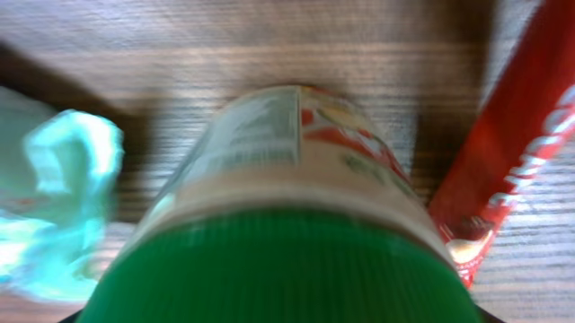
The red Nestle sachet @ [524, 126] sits 0.08 m from the gripper's fingertips.
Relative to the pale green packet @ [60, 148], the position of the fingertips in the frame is lower.
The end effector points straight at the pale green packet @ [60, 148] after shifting 0.06 m to the left and 0.04 m up.
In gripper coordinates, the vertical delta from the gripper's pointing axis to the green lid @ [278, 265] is 0.04 m up.
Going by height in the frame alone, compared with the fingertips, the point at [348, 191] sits higher.
